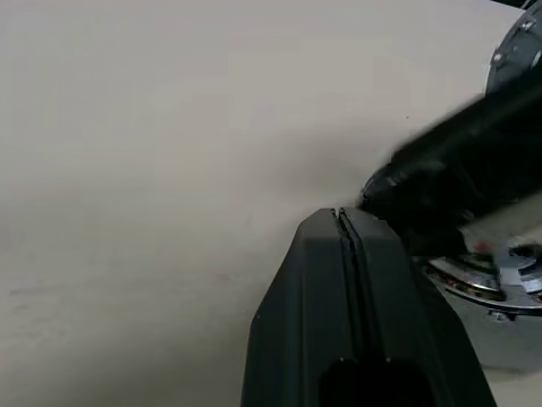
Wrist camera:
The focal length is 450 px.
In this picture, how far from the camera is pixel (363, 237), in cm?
about 7.5cm
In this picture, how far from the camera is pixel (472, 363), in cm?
about 6.0cm
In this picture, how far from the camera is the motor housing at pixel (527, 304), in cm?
about 12.4cm
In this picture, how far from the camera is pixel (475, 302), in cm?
about 12.4cm
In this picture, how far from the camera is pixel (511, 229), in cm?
about 11.7cm
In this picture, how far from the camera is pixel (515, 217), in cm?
about 11.2cm
